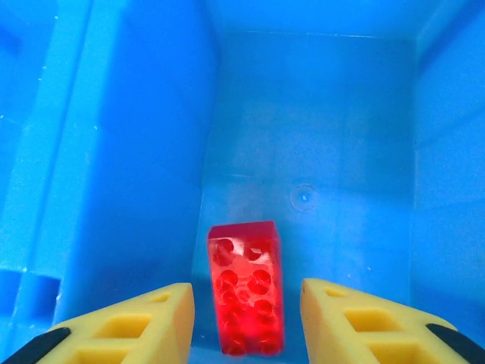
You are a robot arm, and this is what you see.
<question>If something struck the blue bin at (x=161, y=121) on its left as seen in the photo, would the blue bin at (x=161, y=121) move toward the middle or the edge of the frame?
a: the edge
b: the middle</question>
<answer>b</answer>
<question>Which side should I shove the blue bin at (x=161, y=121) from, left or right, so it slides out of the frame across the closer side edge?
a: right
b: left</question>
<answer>a</answer>
